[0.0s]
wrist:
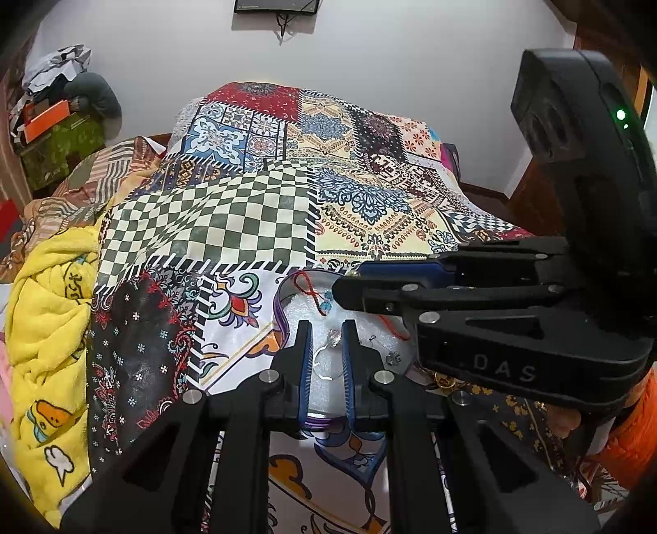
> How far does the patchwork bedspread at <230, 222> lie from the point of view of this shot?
20.1 centimetres, roughly.
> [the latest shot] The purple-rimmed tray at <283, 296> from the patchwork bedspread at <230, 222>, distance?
My estimate is 8.8 centimetres.
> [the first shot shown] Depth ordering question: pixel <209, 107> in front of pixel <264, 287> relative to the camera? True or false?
False.
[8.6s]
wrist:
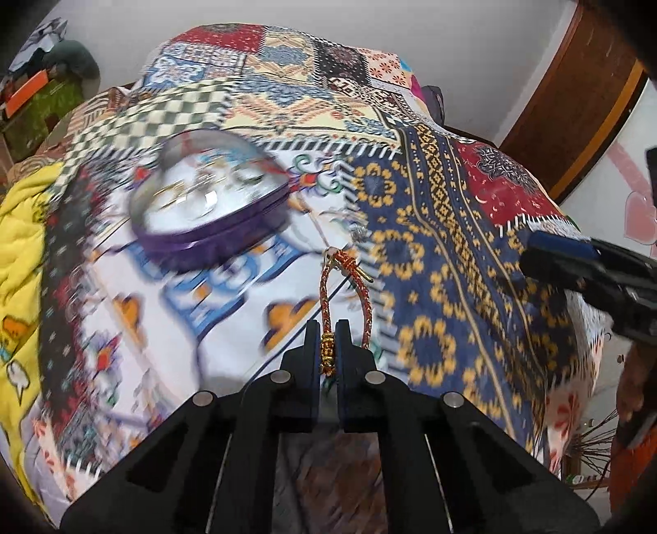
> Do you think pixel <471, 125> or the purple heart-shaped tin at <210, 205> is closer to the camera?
The purple heart-shaped tin at <210, 205>, it seems.
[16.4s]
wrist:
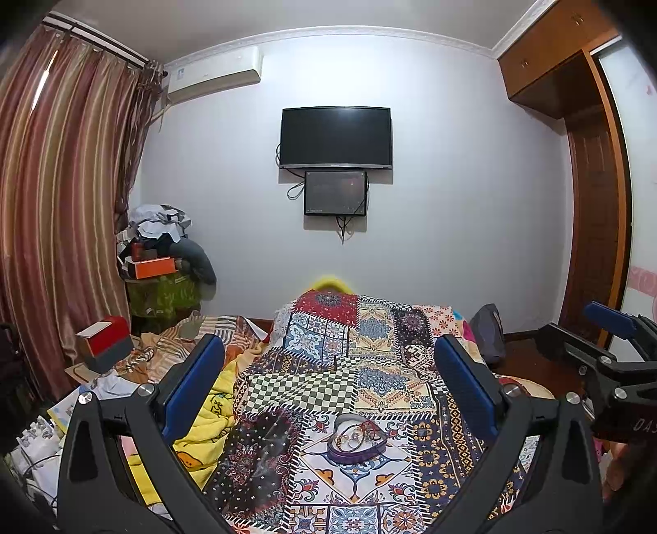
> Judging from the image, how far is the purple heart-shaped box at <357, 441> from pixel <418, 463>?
Close to 11.7 centimetres.
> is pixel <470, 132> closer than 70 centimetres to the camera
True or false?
False.
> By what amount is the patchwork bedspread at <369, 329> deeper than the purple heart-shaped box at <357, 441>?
My estimate is 55.4 centimetres.
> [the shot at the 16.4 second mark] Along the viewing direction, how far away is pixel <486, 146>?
145.7 centimetres.
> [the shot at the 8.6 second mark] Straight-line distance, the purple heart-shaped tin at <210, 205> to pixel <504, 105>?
It's about 228.9 centimetres.
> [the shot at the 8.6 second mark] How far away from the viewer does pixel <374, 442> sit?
It's about 9.3 centimetres away.
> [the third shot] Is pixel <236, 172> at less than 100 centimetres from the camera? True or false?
False.
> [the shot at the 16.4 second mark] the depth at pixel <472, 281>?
The depth is 165.0 centimetres.
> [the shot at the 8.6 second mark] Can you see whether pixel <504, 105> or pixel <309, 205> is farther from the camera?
My answer is pixel <504, 105>.
